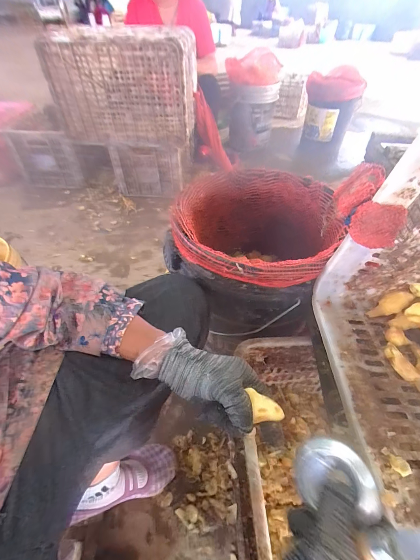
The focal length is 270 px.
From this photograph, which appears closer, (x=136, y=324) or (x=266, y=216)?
(x=136, y=324)

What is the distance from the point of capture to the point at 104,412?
34.6cm

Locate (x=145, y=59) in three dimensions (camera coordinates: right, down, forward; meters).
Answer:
(-0.222, -0.757, 0.932)

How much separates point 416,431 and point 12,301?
473 mm

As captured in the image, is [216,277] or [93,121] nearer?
[216,277]

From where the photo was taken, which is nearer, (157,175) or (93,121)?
(93,121)

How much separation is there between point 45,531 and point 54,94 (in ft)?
4.464

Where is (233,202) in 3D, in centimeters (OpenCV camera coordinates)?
(5.8, -19.7, 68.5)

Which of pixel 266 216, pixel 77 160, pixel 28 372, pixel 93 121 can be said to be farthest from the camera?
pixel 77 160

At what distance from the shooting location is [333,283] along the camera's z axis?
16.58 inches

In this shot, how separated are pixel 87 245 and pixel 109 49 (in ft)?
2.263

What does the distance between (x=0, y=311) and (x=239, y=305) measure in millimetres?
337

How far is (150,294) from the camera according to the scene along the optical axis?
414 mm

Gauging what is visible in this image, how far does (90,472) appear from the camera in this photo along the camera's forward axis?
31.0 centimetres

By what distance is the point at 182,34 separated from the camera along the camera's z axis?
1.002 meters

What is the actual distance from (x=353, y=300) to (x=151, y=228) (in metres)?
0.962

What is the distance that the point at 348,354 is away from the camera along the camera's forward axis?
36.8 cm

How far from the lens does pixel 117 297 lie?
0.368 m

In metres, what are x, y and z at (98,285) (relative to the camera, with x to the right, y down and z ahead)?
(-0.150, 0.007, 0.364)

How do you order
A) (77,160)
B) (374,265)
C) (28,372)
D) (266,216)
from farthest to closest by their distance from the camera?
(77,160) → (266,216) → (374,265) → (28,372)

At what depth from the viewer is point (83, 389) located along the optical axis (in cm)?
34.1

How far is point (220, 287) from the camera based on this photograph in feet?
1.524

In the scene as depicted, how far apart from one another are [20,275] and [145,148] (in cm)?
104.5
